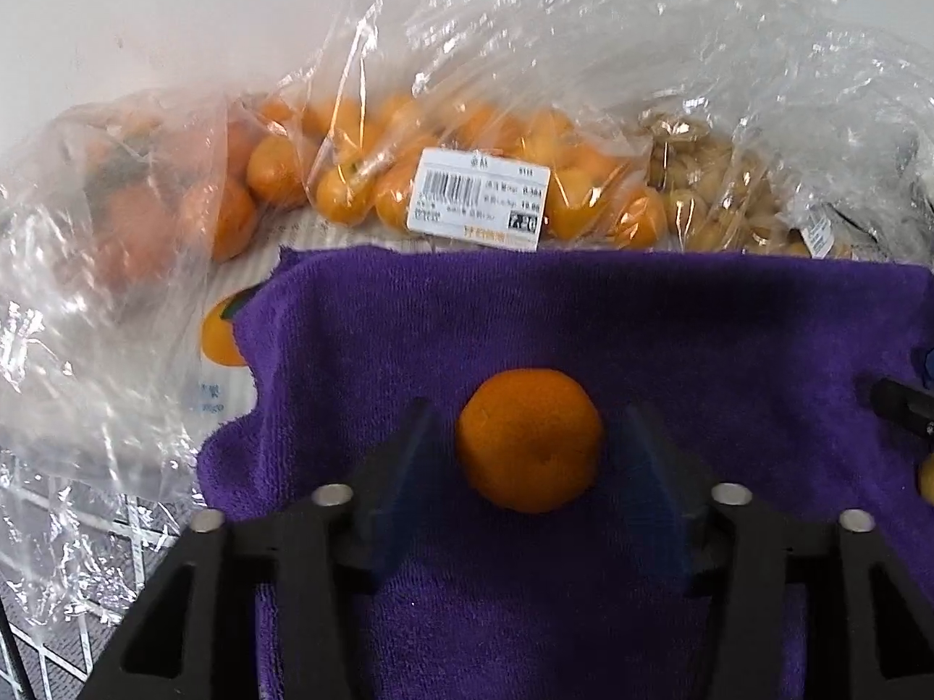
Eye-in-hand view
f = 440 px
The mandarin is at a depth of 10.4 centimeters.
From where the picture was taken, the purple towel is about 15.7 centimeters away.
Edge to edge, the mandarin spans 3.8 centimeters.
